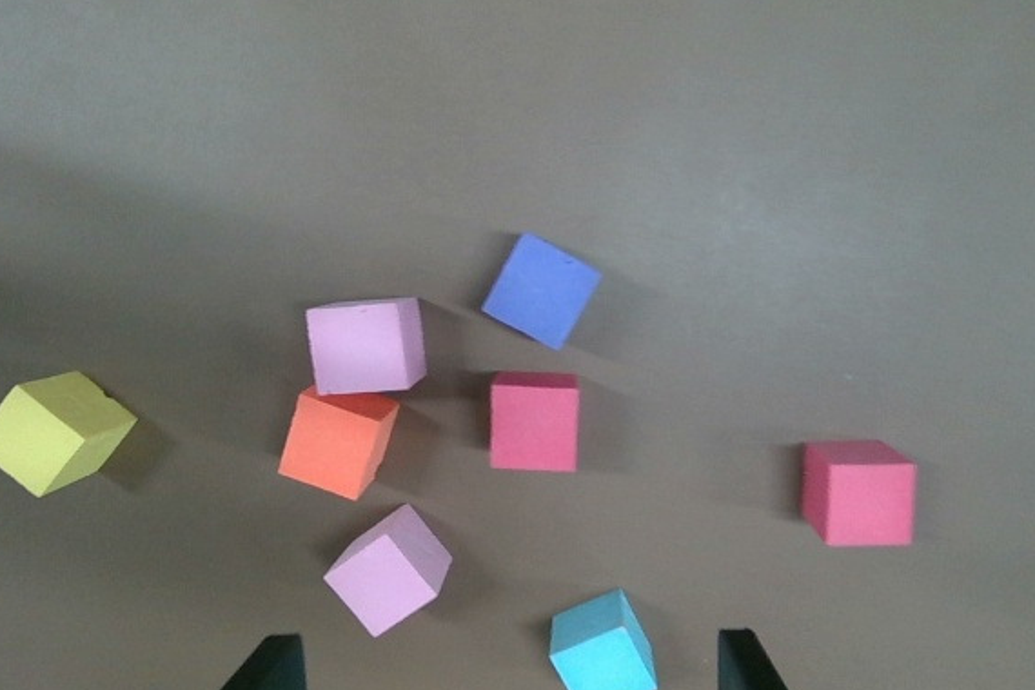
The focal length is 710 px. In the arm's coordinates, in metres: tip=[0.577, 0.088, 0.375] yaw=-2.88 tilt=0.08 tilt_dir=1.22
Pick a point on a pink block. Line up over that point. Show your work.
Pink block: pixel (856, 482)
Where the gripper would land: (562, 383)
Offset right in the image ≈ 0.202 m
Offset up in the image ≈ -0.069 m
Image right, in the arm's axes = (cos(yaw), sin(yaw)) = (cos(-2.88), sin(-2.88)) = (-0.966, -0.259)
Image up, in the arm's axes = (-sin(yaw), cos(yaw)) = (0.259, -0.966)
Move = offset right × image right + offset up × image up = 0.202 × (-0.966, -0.259) + (-0.069) × (0.259, -0.966) = (-0.213, 0.014) m
Target = tip + move = (0.577, 0.088) + (-0.213, 0.014) = (0.364, 0.102) m
Length of the move = √((-0.213)² + 0.014²) = 0.213 m
Lined up already (within 0.02 m)? 0.213 ≥ 0.02, so no
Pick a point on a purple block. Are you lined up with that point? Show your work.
Purple block: pixel (367, 349)
Where the gripper would land: (562, 383)
Offset right in the image ≈ -0.131 m
Offset up in the image ≈ 0.026 m
Image right, in the arm's axes = (cos(yaw), sin(yaw)) = (cos(-2.88), sin(-2.88)) = (-0.966, -0.259)
Image up, in the arm's axes = (-sin(yaw), cos(yaw)) = (0.259, -0.966)
Move = offset right × image right + offset up × image up = -0.131 × (-0.966, -0.259) + 0.026 × (0.259, -0.966) = (0.133, 0.009) m
Target = tip + move = (0.577, 0.088) + (0.133, 0.009) = (0.710, 0.097) m
Length of the move = √(0.133² + 0.009²) = 0.133 m
Lined up (within 0.02 m)? 0.133 ≥ 0.02, so no
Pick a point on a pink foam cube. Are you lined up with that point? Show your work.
Pink foam cube: pixel (393, 571)
Where the gripper would land: (562, 383)
Offset right in the image ≈ -0.122 m
Offset up in the image ≈ -0.133 m
Image right, in the arm's axes = (cos(yaw), sin(yaw)) = (cos(-2.88), sin(-2.88)) = (-0.966, -0.259)
Image up, in the arm's axes = (-sin(yaw), cos(yaw)) = (0.259, -0.966)
Move = offset right × image right + offset up × image up = -0.122 × (-0.966, -0.259) + (-0.133) × (0.259, -0.966) = (0.083, 0.160) m
Target = tip + move = (0.577, 0.088) + (0.083, 0.160) = (0.660, 0.248) m
Length of the move = √(0.083² + 0.160²) = 0.180 m
Lined up (within 0.02 m)? 0.180 ≥ 0.02, so no
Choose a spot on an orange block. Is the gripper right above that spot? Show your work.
Orange block: pixel (340, 431)
Where the gripper would land: (562, 383)
Offset right in the image ≈ -0.153 m
Offset up in the image ≈ -0.030 m
Image right, in the arm's axes = (cos(yaw), sin(yaw)) = (cos(-2.88), sin(-2.88)) = (-0.966, -0.259)
Image up, in the arm's axes = (-sin(yaw), cos(yaw)) = (0.259, -0.966)
Move = offset right × image right + offset up × image up = -0.153 × (-0.966, -0.259) + (-0.030) × (0.259, -0.966) = (0.140, 0.069) m
Target = tip + move = (0.577, 0.088) + (0.140, 0.069) = (0.717, 0.157) m
Length of the move = √(0.140² + 0.069²) = 0.156 m
Lined up (within 0.02 m)? 0.156 ≥ 0.02, so no
